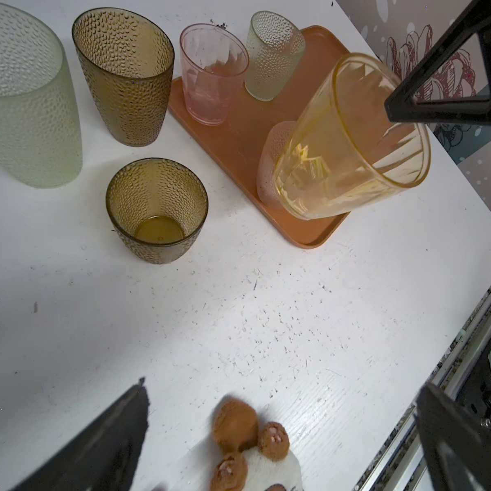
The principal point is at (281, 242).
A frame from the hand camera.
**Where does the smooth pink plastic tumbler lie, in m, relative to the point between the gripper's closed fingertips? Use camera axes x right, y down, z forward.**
-0.082, -0.259, 0.240

